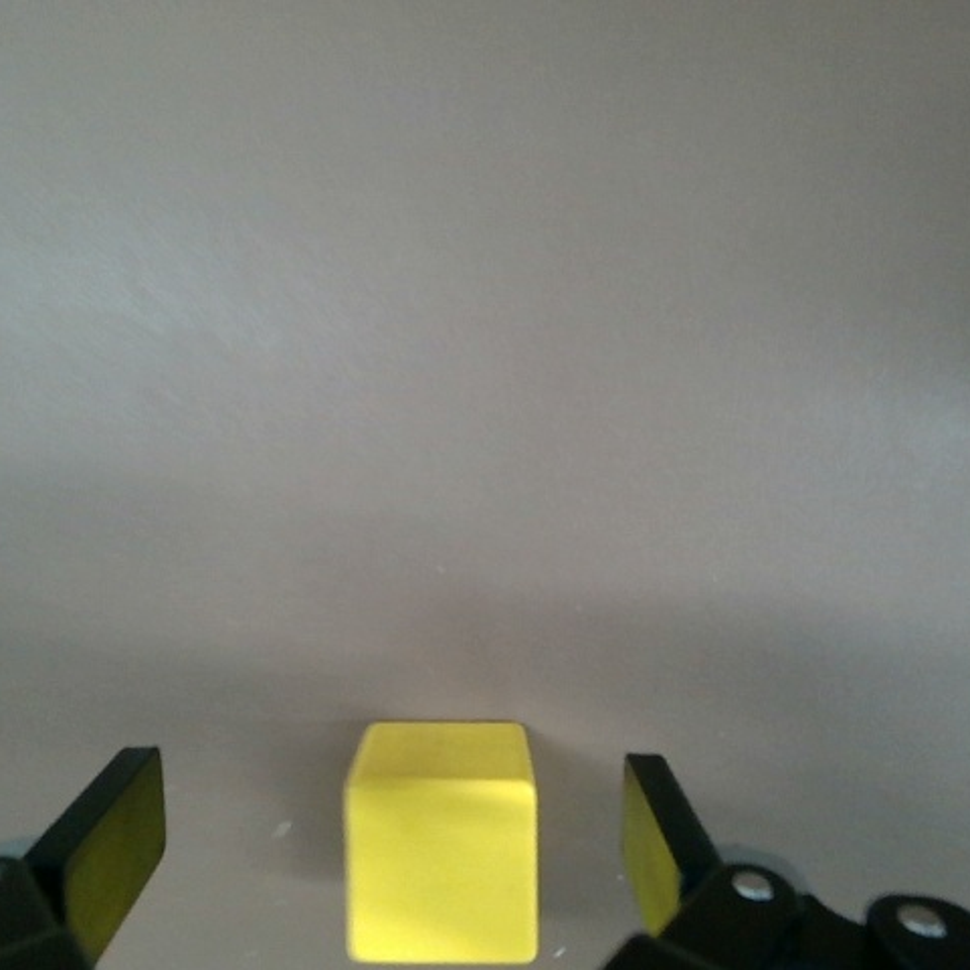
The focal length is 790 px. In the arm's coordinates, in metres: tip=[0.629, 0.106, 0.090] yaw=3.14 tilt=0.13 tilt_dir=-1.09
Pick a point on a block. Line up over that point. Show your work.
Block: pixel (439, 841)
Going straight down, the gripper lands at: (432, 672)
Gap right in the picture ≈ 0.004 m
Gap up in the picture ≈ -0.035 m
Picture right, in the arm's axes = (cos(yaw), sin(yaw)) = (cos(3.14), sin(3.14)) = (-1.000, 0.002)
Picture up, in the arm's axes = (-sin(yaw), cos(yaw)) = (-0.002, -1.000)
Move = gap right * picture right + gap up * picture up = 0.004 * (-1.000, 0.002) + (-0.035) * (-0.002, -1.000) = (-0.004, 0.035) m
Goal = tip + move = (0.629, 0.106) + (-0.004, 0.035) = (0.625, 0.141) m
Distance to move = sqrt((-0.004)^2 + 0.035^2) = 0.035 m
Lined up to begin with (within 0.02 m)? 0.035 >= 0.02, so no
